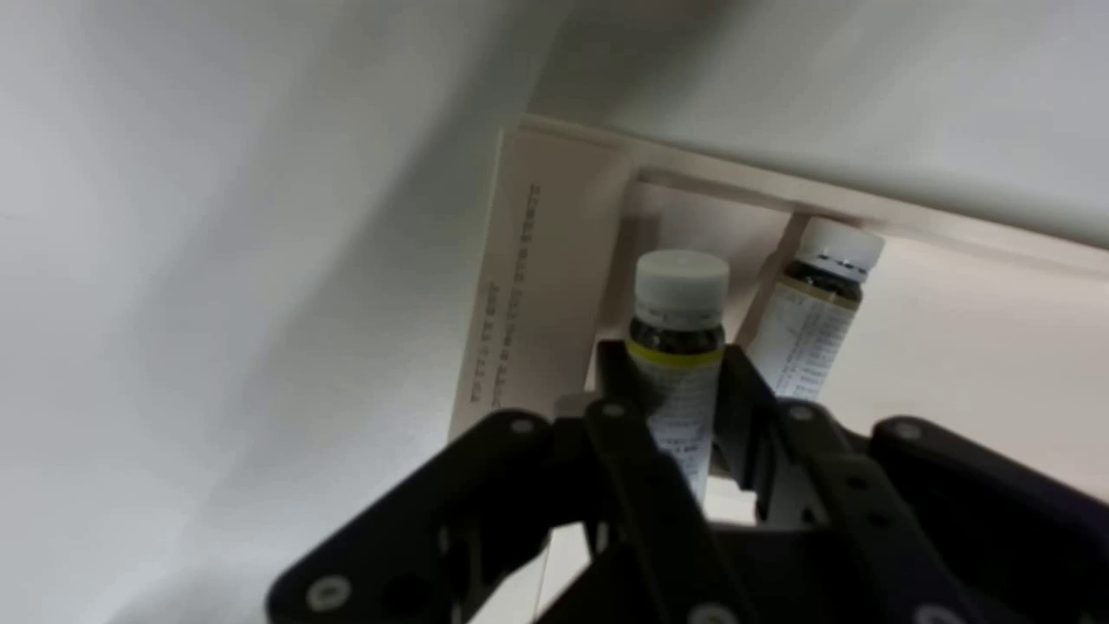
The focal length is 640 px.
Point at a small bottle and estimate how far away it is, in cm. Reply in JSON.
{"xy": [676, 332], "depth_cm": 15.0}
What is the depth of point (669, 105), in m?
0.191
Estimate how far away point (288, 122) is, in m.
0.185
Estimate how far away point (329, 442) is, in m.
0.208
